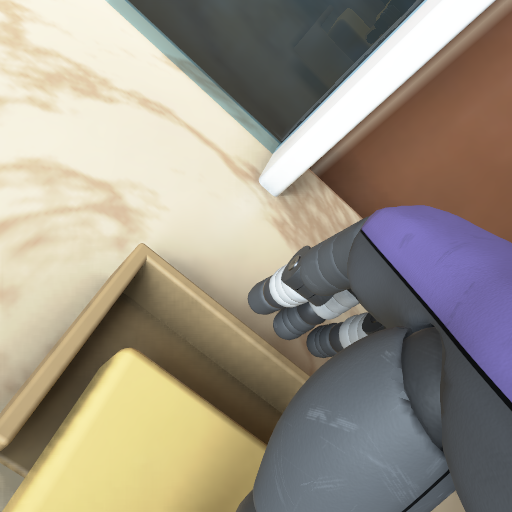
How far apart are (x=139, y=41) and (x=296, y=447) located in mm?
347

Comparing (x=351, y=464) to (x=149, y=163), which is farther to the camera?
(x=149, y=163)

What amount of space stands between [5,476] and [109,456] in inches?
1.90

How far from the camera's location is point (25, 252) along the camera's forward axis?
0.220 m

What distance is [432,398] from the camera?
0.076 metres

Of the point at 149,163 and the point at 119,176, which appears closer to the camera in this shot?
the point at 119,176

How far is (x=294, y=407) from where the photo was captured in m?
0.090

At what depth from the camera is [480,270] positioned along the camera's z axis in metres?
0.082

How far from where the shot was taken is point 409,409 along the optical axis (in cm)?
7.6

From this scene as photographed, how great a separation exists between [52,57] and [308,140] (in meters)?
0.168

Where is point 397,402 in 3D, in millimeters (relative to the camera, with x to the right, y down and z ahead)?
(22, 23, 77)

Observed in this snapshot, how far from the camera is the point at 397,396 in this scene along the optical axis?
0.253 feet

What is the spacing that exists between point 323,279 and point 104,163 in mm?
174

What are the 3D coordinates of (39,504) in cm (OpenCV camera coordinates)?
(-6.1, 7.0, 13.7)

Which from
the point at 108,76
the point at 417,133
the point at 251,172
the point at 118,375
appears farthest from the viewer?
the point at 417,133

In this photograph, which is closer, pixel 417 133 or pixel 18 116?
pixel 18 116

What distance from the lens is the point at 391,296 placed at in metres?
0.099

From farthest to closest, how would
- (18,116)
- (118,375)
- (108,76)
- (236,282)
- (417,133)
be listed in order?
(417,133) > (108,76) > (236,282) > (18,116) > (118,375)

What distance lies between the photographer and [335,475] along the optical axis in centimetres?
8.0

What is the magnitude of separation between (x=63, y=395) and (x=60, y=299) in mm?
45

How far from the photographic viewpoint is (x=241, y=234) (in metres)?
0.320

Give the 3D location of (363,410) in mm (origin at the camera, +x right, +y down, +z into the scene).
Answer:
(17, 25, 79)
